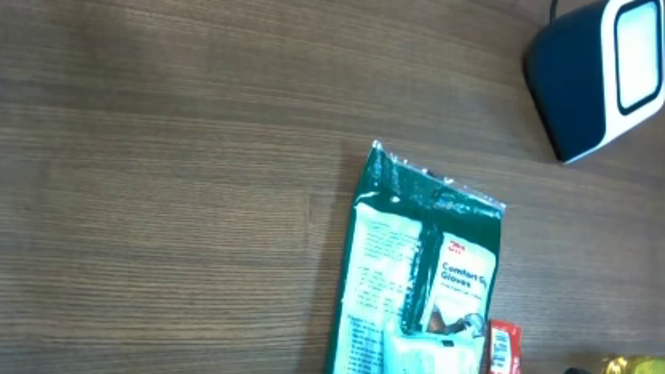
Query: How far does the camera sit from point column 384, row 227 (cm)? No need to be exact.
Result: 36
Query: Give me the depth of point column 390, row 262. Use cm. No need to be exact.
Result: 36
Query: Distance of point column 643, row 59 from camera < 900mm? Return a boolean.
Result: true
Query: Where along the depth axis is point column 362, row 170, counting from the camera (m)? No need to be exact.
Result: 0.38
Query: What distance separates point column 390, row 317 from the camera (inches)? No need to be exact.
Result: 14
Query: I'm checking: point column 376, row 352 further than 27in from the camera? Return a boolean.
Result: false
